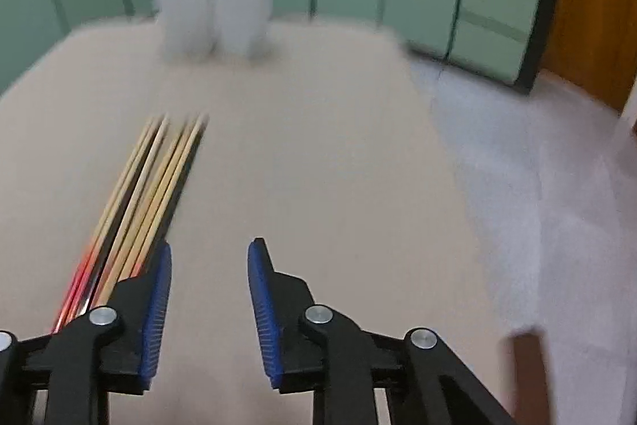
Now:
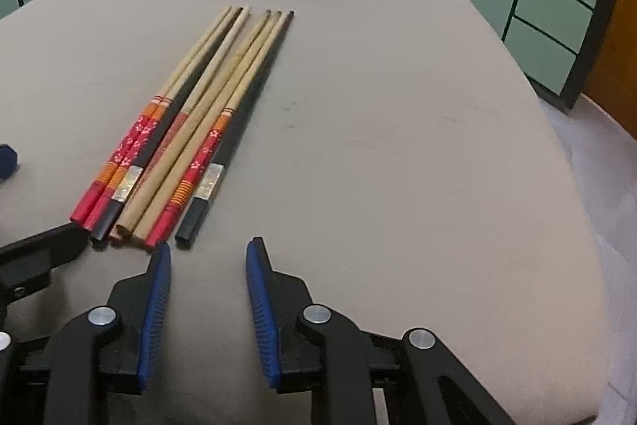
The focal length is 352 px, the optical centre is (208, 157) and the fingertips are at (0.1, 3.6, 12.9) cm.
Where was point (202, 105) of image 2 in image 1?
[129, 238]
